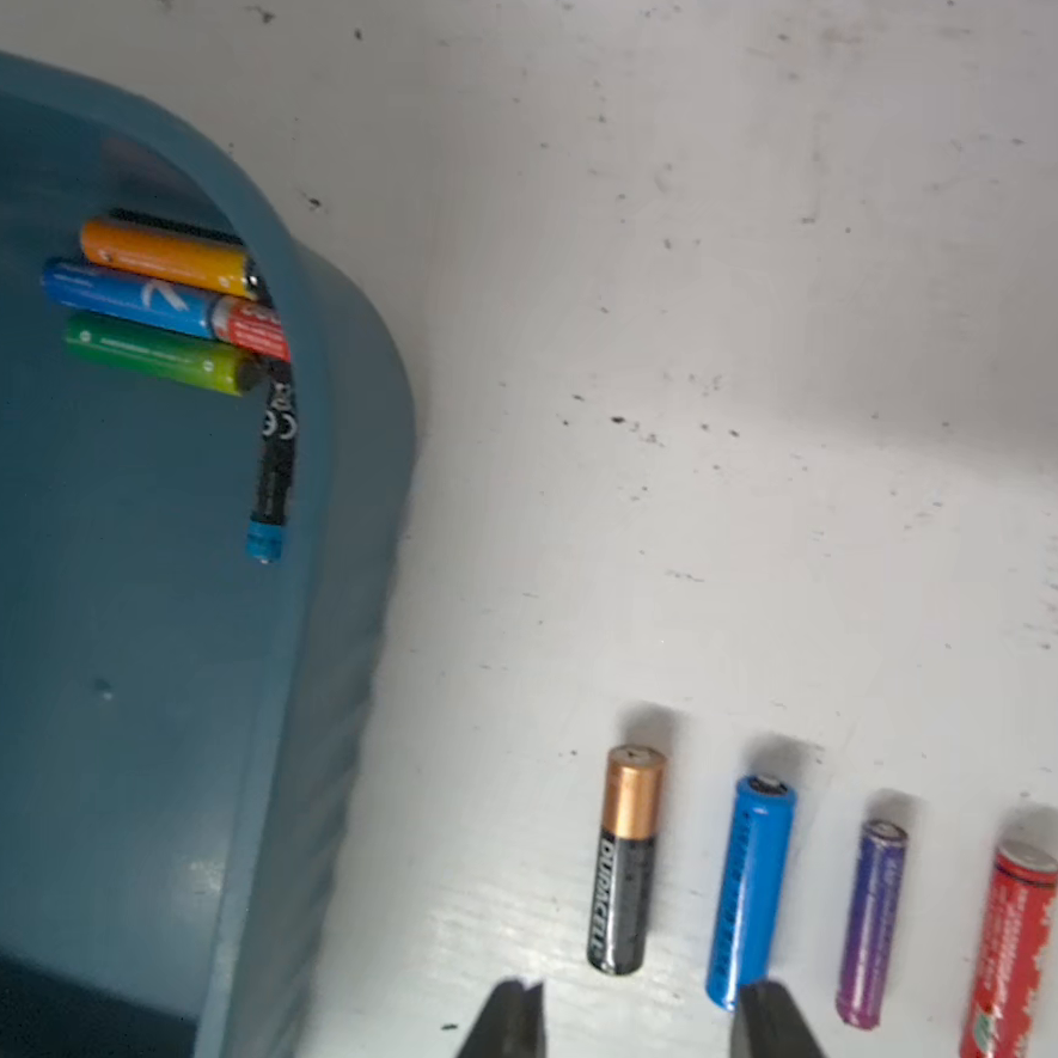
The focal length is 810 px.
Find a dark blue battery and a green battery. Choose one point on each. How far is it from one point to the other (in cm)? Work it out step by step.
Dark blue battery: pixel (763, 799), depth ≈ 17.7 cm
Green battery: pixel (109, 341), depth ≈ 18.7 cm
Offset in the image plane ≈ 17.8 cm
Depth offset = 18.7 - 17.7 = 1.0 cm
Distance = √(offset in the image plane² + depth offset²) = √(17.8² + 1.0²) = 17.8 cm
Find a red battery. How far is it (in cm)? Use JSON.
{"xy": [1026, 874], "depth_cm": 17.1}
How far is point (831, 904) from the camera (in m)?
0.19
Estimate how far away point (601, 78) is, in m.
0.17
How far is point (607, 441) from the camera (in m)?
0.18
